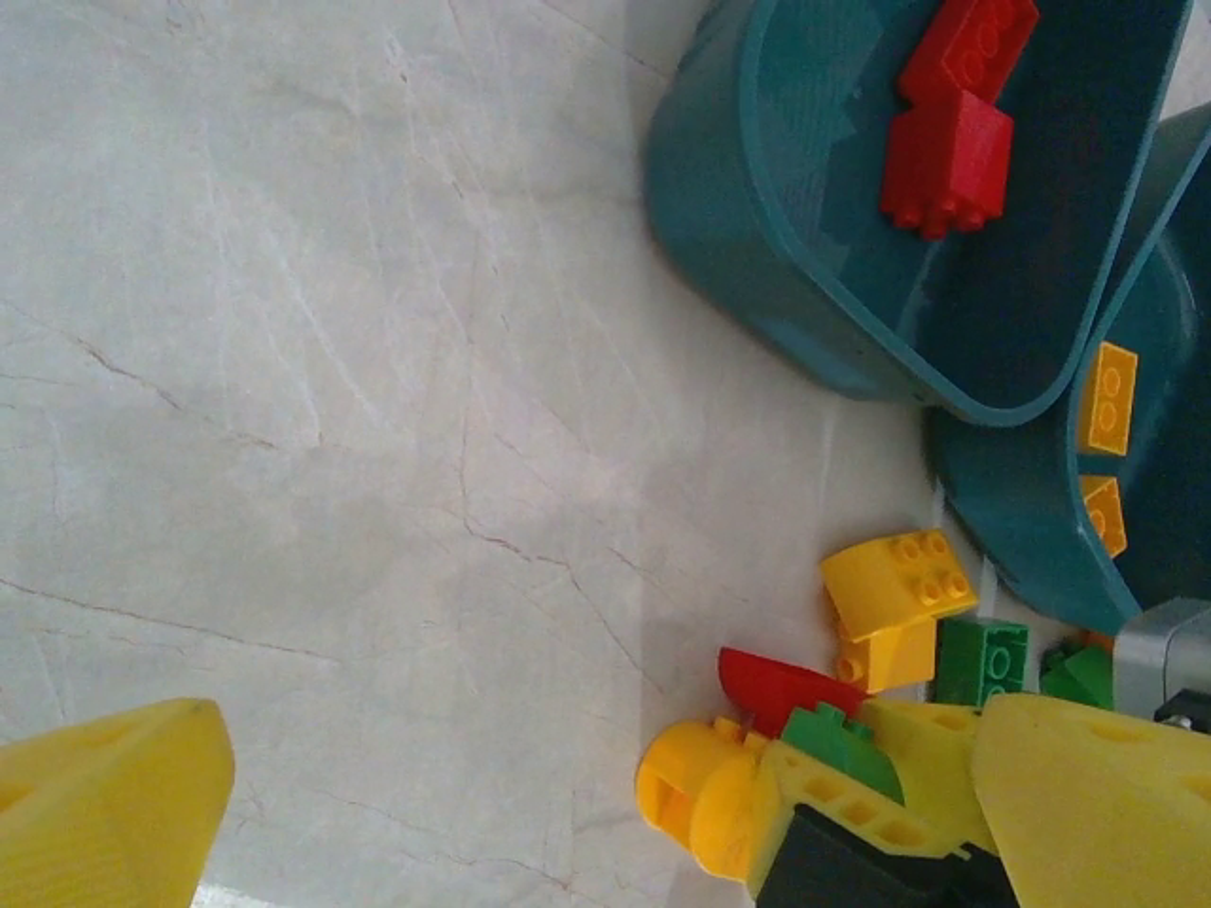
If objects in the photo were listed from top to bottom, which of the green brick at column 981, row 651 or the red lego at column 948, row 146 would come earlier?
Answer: the red lego
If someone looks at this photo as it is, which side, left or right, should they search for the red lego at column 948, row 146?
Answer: right
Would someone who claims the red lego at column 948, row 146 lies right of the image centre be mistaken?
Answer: no
